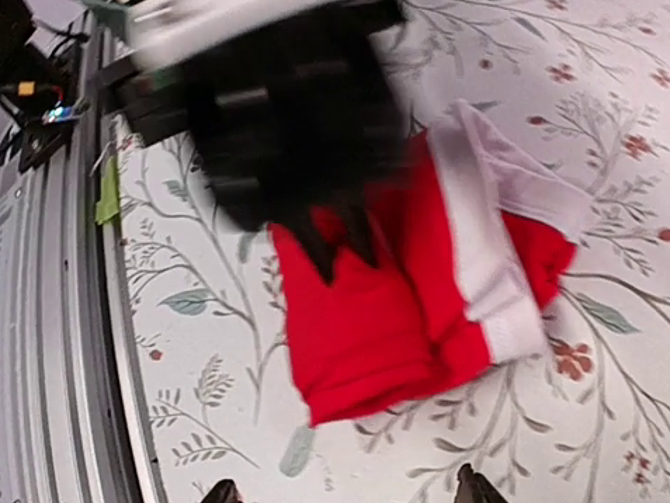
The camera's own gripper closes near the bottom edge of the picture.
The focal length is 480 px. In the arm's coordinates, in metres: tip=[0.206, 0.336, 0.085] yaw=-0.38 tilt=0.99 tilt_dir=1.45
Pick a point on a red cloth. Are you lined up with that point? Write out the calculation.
Red cloth: pixel (384, 337)
Spot straight below the gripper: (428, 493)
Error right in the image ≈ -0.003 m
Error up in the image ≈ 0.051 m
Image right, in the arm's axes = (cos(yaw), sin(yaw)) = (cos(-0.38), sin(-0.38)) = (0.929, -0.371)
Image up, in the arm's axes = (-sin(yaw), cos(yaw)) = (0.371, 0.929)
Move = error right · image right + error up · image up = -0.003 · (0.929, -0.371) + 0.051 · (0.371, 0.929) = (0.016, 0.048) m
Goal = tip + move = (0.206, 0.336) + (0.016, 0.048) = (0.222, 0.384) m
Distance to move = √(0.016² + 0.048²) = 0.051 m
Lined up (within 0.02 m)? 0.051 ≥ 0.02, so no
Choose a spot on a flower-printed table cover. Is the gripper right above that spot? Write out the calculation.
Flower-printed table cover: pixel (620, 45)
Spot straight below the gripper: (428, 493)
Error right in the image ≈ 0.132 m
Error up in the image ≈ 0.199 m
Image right, in the arm's axes = (cos(yaw), sin(yaw)) = (cos(-0.38), sin(-0.38)) = (0.929, -0.371)
Image up, in the arm's axes = (-sin(yaw), cos(yaw)) = (0.371, 0.929)
Move = error right · image right + error up · image up = 0.132 · (0.929, -0.371) + 0.199 · (0.371, 0.929) = (0.196, 0.136) m
Goal = tip + move = (0.206, 0.336) + (0.196, 0.136) = (0.402, 0.472) m
Distance to move = √(0.196² + 0.136²) = 0.239 m
Lined up (within 0.02 m)? 0.239 ≥ 0.02, so no
